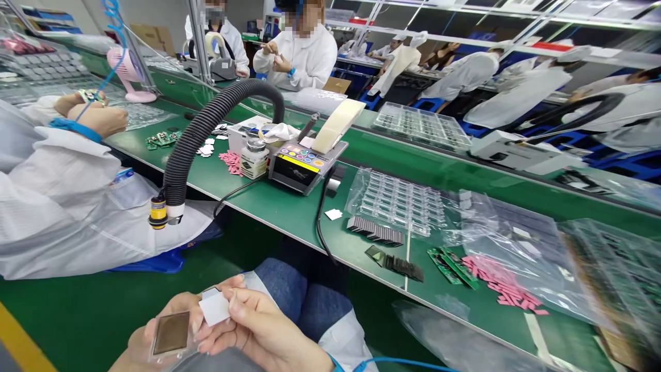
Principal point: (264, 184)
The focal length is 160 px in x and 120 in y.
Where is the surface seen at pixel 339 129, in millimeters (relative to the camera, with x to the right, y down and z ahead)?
(116, -112, 251)

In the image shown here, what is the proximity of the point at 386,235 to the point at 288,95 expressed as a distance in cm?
101.8

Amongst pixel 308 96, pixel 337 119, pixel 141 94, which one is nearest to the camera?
pixel 337 119

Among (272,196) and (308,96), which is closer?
(272,196)

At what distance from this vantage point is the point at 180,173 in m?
0.21

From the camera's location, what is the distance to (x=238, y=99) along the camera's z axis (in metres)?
0.23

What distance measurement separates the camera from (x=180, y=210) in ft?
0.82

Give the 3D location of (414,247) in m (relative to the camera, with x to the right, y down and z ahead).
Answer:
(0.308, 0.171, 0.333)

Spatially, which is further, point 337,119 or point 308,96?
point 308,96

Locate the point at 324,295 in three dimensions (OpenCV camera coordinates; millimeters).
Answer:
(155, 381, 417)

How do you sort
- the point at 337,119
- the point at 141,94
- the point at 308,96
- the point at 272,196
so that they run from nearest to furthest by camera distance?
1. the point at 337,119
2. the point at 272,196
3. the point at 141,94
4. the point at 308,96

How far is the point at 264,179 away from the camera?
41.2cm

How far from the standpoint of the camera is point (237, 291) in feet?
0.65

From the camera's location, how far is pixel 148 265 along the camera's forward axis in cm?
75.5

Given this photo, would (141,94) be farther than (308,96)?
No

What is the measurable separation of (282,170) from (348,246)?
239 mm

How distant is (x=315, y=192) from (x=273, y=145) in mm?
182

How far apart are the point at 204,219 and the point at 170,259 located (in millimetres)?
533

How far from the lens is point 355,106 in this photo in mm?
249

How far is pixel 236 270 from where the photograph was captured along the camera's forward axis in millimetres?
885

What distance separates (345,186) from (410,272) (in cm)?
25.0

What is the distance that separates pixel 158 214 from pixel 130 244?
0.32 meters

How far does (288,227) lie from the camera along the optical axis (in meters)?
0.34
